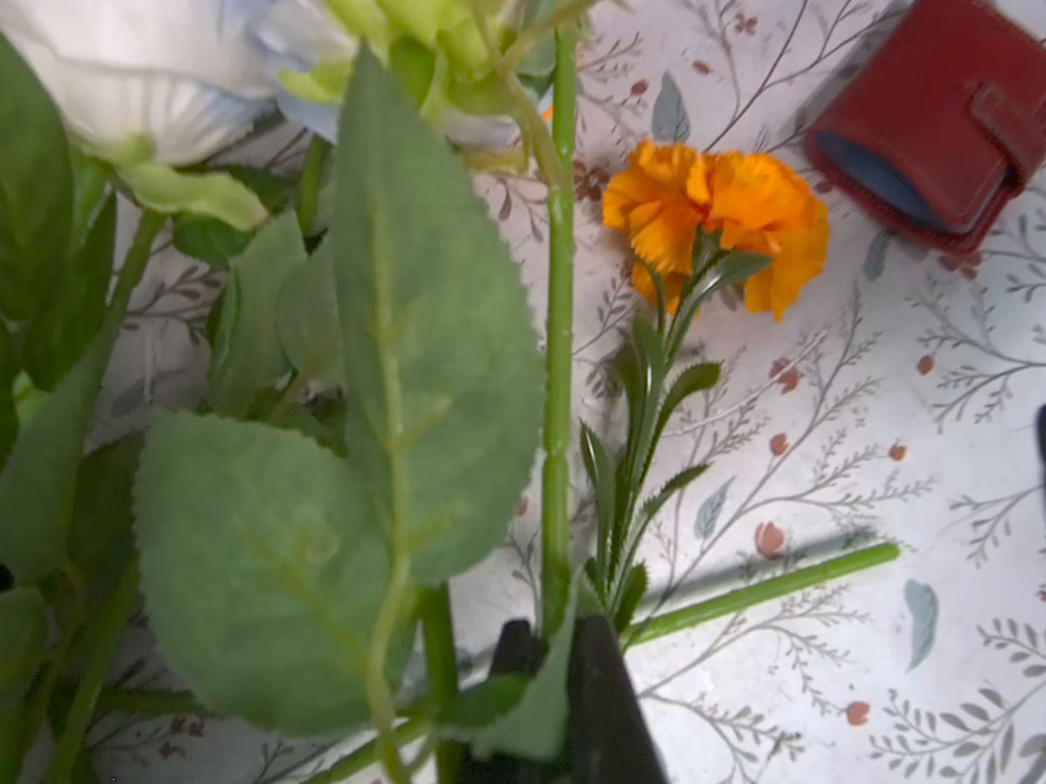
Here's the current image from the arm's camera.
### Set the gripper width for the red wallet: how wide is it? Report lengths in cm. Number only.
7.8

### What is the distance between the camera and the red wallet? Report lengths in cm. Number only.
21.9

